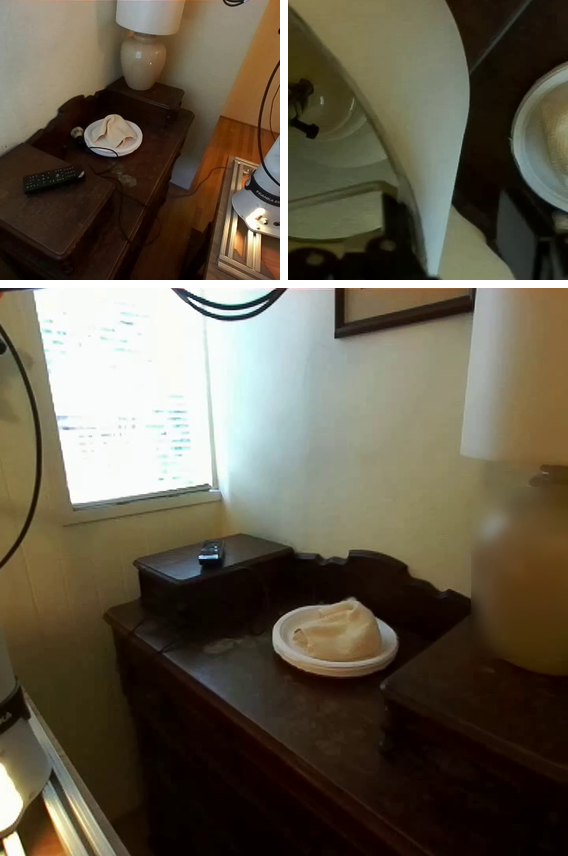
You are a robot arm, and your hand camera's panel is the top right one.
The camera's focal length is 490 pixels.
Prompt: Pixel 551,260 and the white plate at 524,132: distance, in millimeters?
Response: About 662 mm.

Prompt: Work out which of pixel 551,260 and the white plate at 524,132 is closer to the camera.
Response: Pixel 551,260 is closer to the camera.

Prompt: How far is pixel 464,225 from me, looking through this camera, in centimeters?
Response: 74.3 cm or so.

